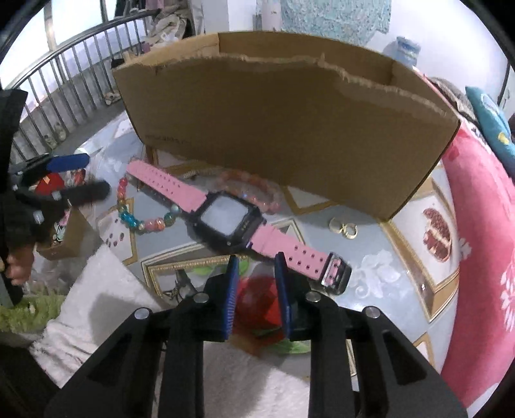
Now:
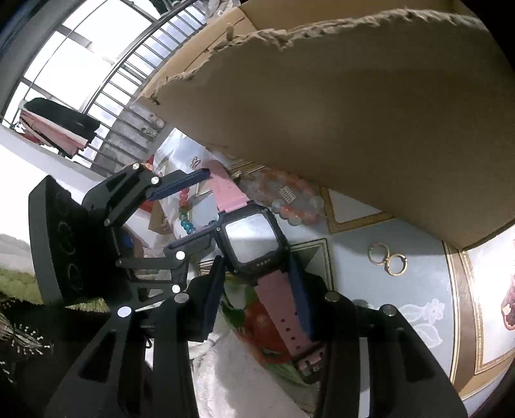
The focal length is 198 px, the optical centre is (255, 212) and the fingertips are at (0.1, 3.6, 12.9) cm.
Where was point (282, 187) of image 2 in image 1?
[244, 184]
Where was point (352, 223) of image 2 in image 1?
[310, 208]
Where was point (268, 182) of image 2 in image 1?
[229, 180]
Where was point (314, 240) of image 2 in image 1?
[284, 221]
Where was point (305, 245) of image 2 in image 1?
[278, 224]
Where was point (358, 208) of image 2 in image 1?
[312, 198]
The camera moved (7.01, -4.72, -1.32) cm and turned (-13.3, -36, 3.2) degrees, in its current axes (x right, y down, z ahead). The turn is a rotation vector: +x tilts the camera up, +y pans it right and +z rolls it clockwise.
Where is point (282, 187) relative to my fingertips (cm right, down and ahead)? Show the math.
In image 1: (244, 184)
Lens distortion: small
Corrected for the turn = (244, 184) rotated by (13.3, 36, -3.2) degrees = (384, 119)
Parallax in x = 384 − 282 = 102 px
Pixels from centre = 384 − 255 = 129 px
Depth = (focal length × move right − pixels from centre × move ahead) ÷ parallax = (198 × 7.01 − 129 × (-1.32)) ÷ 102 = (1387.98 − (-170.28)) ÷ 102 = 1558.26 ÷ 102 = 15.3 cm
Right of the camera = (x − centre x) × depth ÷ focal length = (282 − 255) × 15.3 ÷ 198 = 2.1 cm
Down from the camera = (y − centre y) × depth ÷ focal length = (187 − 212) × 15.3 ÷ 198 = -1.9 cm
From the fingertips = (right, down, depth) − fingertips = (2.1, -1.9, 15.3) − (0.1, 3.6, 12.9) = (2.0, -5.5, 2.4) cm
Would the fingertips close on that exact spot? no
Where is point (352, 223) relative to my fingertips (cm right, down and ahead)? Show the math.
In image 1: (310, 208)
Lens distortion: small
Corrected for the turn = (310, 208) rotated by (13.3, 36, -3.2) degrees = (511, 133)
Parallax in x = 511 − 352 = 159 px
Pixels from centre = 511 − 255 = 256 px
Depth = (focal length × move right − pixels from centre × move ahead) ÷ parallax = (198 × 7.01 − 256 × (-1.32)) ÷ 159 = (1387.98 − (-337.92)) ÷ 159 = 1725.9 ÷ 159 = 10.9 cm
Right of the camera ≈ 5.8 cm
Down from the camera ≈ 0.7 cm
From the fingertips = (right, down, depth) − fingertips = (5.8, 0.7, 10.9) − (0.1, 3.6, 12.9) = (5.7, -2.9, -2.0) cm
Would the fingertips close on that exact spot? no
